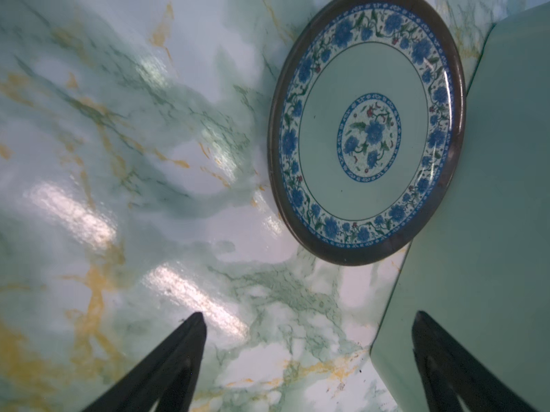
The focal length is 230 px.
sideways and up-down fingertip shift to the blue plate near <367, 132> (inches; use signs: + is right and up): 2, 2
the bin near <535, 178> in-plane TCP correction (inches; use signs: + is right and up): 6, 1
fingertip approach distance the bin near <535, 178> (inches): 3
the blue plate near <367, 132> distance along gripper axis (inches): 4
